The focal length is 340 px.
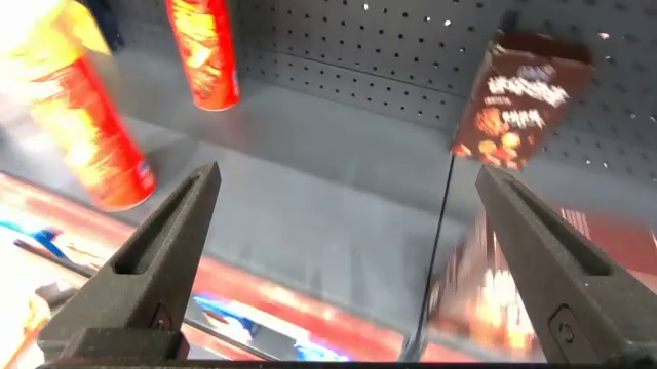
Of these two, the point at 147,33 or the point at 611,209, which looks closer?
the point at 611,209

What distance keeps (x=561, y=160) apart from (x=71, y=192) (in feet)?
2.123

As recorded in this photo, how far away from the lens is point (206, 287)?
0.361 metres

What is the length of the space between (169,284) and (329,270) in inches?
11.08

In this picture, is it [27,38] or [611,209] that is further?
[611,209]

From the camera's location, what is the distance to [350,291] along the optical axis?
0.338 meters

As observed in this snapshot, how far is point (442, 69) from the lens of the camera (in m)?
0.445

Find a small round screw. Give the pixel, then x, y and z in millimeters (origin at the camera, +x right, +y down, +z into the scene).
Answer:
(564, 330), at (57, 36, 79)

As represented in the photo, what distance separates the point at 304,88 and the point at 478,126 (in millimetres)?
266

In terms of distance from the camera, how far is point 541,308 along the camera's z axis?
0.287 feet

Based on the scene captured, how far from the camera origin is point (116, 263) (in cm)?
7.8

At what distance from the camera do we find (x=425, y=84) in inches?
18.41

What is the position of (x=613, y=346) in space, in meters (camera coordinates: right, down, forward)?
(0.056, 0.033, 0.065)

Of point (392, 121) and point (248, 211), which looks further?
point (392, 121)

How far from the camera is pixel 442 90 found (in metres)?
0.466

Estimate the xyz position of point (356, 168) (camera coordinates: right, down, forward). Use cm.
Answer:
(4.2, -1.8, 45.0)

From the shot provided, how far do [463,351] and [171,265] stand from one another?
0.297 m

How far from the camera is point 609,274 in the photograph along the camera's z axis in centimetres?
7.8
